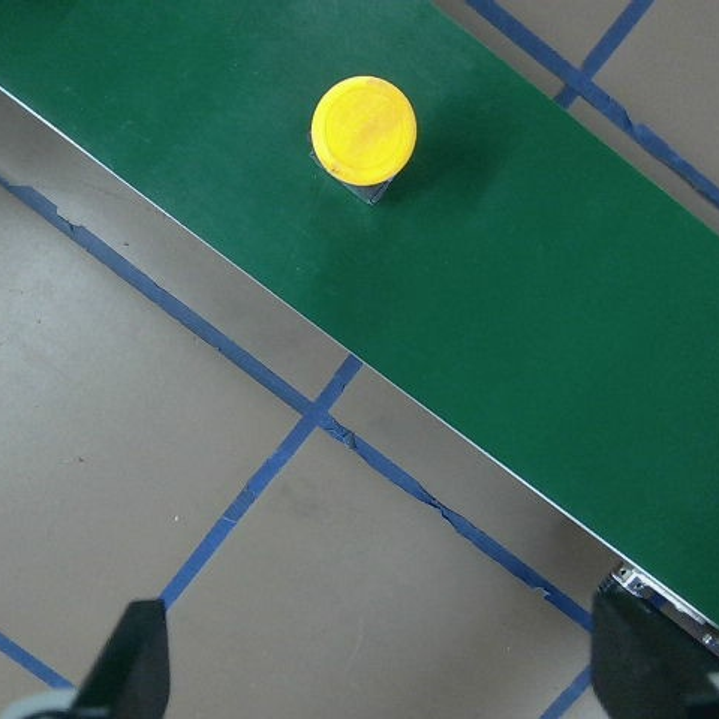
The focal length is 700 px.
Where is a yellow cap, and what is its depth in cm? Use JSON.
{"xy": [361, 126], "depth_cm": 25.8}
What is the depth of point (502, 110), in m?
0.32
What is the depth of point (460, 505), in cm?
42.5
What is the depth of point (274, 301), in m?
0.41
